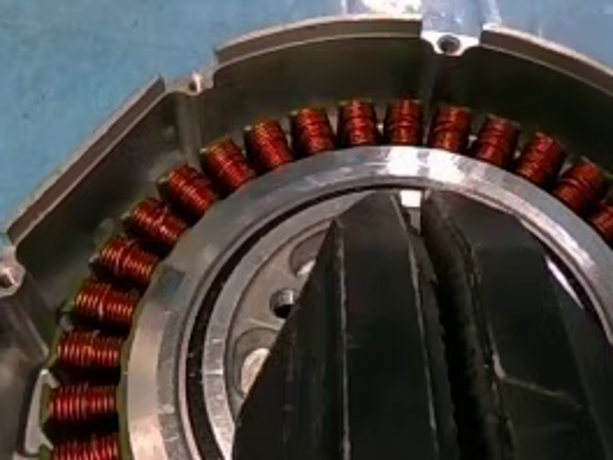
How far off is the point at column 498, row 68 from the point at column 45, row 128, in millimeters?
Around 76 millimeters.
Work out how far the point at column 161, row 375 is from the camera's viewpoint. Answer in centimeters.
Around 11 centimeters.
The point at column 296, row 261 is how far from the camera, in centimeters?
Around 11 centimeters.
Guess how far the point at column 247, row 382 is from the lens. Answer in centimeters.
Around 11 centimeters.
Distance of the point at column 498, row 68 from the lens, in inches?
Around 5 inches.
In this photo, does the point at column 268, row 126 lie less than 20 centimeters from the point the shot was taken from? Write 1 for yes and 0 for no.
1
